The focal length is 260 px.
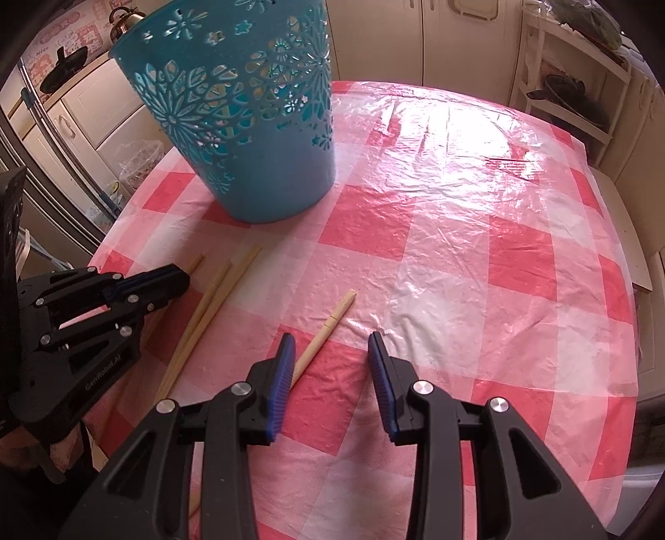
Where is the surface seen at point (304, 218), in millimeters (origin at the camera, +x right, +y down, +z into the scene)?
(-19, -42, 176)

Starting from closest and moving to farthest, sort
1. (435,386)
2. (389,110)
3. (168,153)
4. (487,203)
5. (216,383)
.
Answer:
(435,386)
(216,383)
(487,203)
(389,110)
(168,153)

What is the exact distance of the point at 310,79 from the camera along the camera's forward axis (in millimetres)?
102

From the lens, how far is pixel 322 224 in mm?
171

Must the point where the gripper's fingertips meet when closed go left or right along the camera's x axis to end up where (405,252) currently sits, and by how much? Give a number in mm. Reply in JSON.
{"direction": "right", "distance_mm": 43}

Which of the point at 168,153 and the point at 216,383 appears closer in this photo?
the point at 216,383

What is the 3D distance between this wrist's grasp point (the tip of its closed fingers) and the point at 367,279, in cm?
4.4

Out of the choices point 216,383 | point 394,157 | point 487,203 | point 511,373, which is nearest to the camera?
point 511,373

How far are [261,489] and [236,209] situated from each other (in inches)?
7.02

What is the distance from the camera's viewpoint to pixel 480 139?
194mm

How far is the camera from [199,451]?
0.350 ft

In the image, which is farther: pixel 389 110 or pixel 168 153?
pixel 168 153

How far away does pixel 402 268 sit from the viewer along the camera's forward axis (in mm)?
147

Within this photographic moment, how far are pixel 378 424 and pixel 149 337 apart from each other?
163 millimetres

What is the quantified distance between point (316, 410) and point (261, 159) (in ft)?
0.45

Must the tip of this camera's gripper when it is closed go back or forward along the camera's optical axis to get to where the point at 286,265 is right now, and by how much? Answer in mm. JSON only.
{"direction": "forward", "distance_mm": 31}

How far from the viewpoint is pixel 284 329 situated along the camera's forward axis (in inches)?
5.50

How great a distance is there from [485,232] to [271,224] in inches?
5.92

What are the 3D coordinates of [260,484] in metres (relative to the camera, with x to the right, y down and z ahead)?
(-0.038, 0.108, 0.098)

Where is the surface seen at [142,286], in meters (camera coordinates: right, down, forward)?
(-0.117, 0.005, 0.125)

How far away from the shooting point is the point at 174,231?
19.3 cm

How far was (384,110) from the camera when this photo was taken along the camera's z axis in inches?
9.21

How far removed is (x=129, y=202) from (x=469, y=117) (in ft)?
1.35

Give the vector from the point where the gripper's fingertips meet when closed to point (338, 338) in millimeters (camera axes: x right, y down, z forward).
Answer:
(2, -4, 4)

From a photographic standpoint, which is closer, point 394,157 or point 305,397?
point 305,397

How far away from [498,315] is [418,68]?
1.07m

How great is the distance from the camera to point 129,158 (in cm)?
72.9
